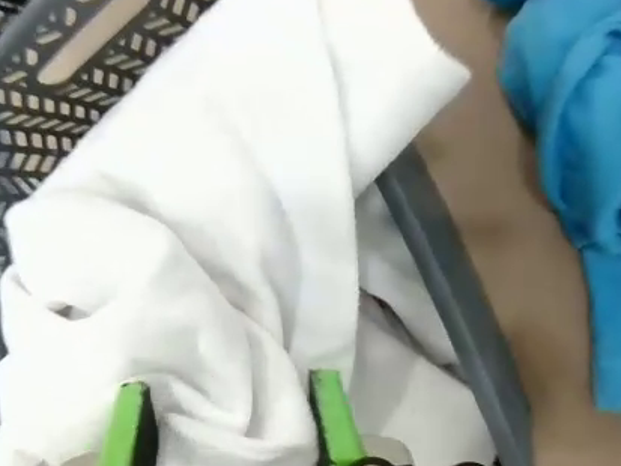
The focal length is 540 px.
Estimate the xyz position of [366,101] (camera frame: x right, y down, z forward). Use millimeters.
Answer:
(15, -35, 141)

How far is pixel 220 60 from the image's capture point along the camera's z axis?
0.518 ft

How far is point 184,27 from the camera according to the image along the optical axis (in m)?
0.288

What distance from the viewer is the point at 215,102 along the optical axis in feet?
0.515

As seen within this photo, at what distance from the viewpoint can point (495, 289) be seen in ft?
0.871

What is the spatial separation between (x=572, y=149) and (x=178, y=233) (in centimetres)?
15.2

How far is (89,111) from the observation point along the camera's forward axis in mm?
319

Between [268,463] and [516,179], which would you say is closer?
[268,463]

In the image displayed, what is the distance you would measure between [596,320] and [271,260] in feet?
0.577

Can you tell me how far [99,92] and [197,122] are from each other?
0.181 m

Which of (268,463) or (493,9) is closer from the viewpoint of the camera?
(268,463)

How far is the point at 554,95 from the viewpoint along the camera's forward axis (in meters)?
0.195

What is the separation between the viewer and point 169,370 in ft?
0.451

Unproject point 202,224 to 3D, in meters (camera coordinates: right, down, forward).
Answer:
(-0.030, -0.002, 0.152)

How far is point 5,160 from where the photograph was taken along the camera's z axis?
11.74 inches

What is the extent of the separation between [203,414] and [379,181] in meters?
0.086

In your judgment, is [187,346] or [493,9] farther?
[493,9]

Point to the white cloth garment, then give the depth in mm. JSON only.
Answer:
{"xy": [215, 229], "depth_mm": 151}
